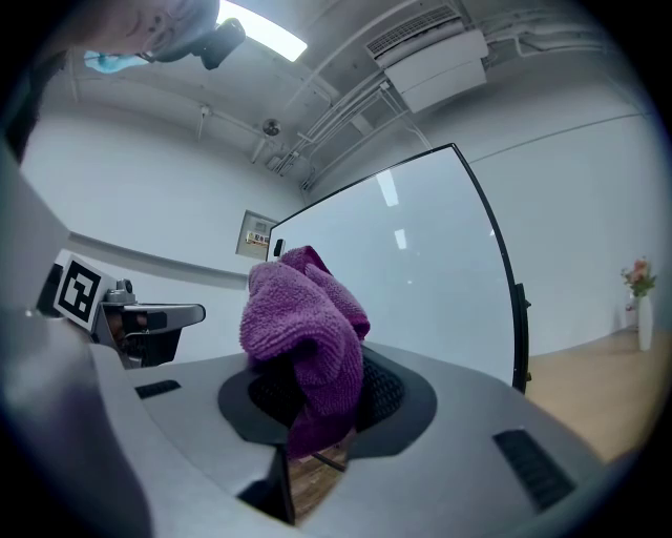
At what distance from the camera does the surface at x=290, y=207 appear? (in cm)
212.6 cm

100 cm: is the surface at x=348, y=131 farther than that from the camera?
Yes

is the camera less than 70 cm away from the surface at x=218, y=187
No

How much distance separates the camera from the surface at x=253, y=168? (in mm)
1824 mm

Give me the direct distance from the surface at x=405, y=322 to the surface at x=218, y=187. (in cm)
210.9 cm

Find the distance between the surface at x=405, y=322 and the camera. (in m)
0.441 m

